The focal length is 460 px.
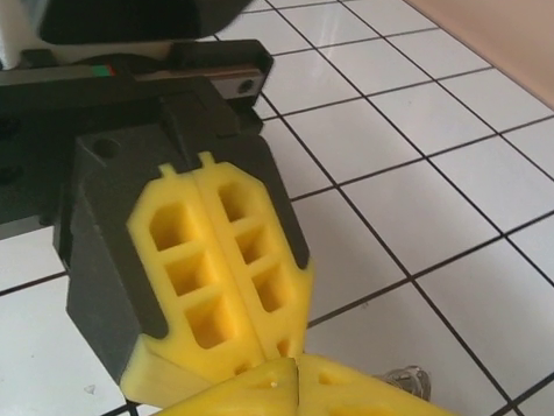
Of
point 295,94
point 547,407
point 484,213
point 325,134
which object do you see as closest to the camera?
point 547,407

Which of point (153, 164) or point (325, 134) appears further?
point (325, 134)

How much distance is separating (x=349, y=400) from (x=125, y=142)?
76mm

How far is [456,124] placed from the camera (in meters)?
0.462

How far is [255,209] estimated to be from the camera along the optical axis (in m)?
0.120

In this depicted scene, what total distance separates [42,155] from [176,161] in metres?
0.032

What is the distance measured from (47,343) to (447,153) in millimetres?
359

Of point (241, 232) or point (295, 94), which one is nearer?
point (241, 232)

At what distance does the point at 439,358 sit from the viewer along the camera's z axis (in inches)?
11.29

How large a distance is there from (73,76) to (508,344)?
302 millimetres

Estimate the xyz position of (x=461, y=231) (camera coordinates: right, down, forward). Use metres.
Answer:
(0.148, 0.019, 0.363)

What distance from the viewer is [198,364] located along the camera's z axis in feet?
0.317

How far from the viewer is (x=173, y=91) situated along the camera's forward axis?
121 mm

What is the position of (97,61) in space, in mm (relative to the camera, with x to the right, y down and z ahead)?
(-48, -39, 123)

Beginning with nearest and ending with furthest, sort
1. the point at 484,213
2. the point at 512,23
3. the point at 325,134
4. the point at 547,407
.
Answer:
the point at 547,407 → the point at 484,213 → the point at 325,134 → the point at 512,23

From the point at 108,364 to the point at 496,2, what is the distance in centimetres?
62.5

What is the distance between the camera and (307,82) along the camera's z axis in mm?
481

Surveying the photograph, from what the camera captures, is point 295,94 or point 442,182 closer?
point 442,182

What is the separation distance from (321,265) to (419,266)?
0.074m

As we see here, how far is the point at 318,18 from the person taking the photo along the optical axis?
1.913ft

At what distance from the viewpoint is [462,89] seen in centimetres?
50.9

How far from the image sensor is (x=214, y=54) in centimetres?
14.2

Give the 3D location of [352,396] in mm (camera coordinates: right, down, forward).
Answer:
(12, 30, 72)
